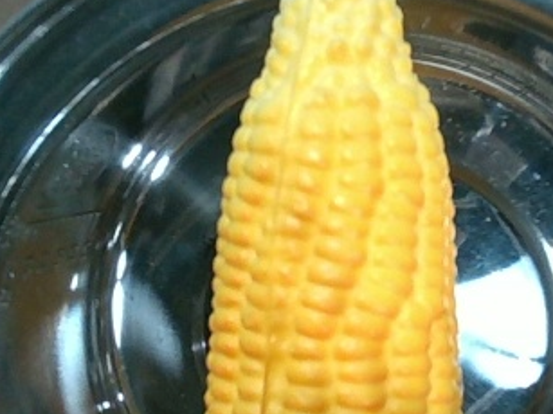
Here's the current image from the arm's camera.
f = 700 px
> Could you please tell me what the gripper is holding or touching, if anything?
No gripper is visible in the photo, so I can't see it holding or touching anything.
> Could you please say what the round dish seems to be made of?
Clear glass or plastic, it seems.
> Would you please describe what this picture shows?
The picture shows a yellow ear of corn, which may be a toy, lying in a shiny, round, clear-looking dish with bright reflections.
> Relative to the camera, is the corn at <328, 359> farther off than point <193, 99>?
no
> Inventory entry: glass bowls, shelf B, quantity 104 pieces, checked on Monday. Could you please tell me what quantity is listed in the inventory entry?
104 pieces.
